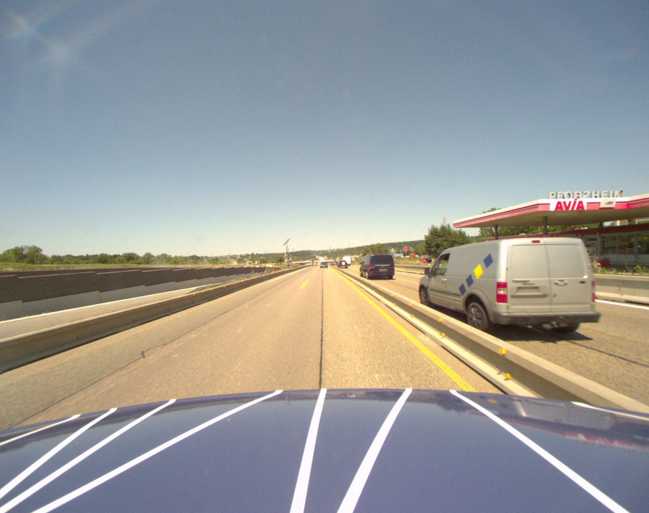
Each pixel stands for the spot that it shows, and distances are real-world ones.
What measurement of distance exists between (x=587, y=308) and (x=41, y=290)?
49567 millimetres

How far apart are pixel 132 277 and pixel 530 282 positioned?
193 feet

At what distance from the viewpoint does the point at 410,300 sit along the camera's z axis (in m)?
9.63

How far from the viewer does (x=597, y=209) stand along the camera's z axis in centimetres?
1813

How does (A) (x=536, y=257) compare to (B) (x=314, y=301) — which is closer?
(A) (x=536, y=257)

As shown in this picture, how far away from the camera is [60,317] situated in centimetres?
2511

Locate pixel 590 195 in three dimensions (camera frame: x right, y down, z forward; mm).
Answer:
(19227, -4366, 18396)

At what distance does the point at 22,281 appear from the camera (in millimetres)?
30382

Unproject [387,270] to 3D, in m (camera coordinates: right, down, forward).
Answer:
(4.23, 0.94, 16.90)

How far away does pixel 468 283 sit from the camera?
501 centimetres

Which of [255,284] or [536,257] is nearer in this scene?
[536,257]

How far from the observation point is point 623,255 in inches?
133

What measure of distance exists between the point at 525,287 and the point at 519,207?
20958 mm

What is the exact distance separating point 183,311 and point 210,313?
1.12 metres

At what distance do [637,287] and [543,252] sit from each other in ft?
4.07

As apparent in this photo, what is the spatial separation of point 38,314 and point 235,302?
38536mm

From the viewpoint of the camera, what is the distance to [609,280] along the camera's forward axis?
334 centimetres

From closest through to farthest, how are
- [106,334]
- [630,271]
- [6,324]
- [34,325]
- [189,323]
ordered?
1. [630,271]
2. [106,334]
3. [189,323]
4. [34,325]
5. [6,324]

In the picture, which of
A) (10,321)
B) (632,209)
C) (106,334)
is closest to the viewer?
(106,334)

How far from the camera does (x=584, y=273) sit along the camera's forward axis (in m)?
3.36

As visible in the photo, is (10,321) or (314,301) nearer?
(314,301)

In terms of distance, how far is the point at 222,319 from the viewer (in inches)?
300

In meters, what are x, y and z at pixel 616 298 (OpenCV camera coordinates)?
(3.86, 0.56, 3.32)
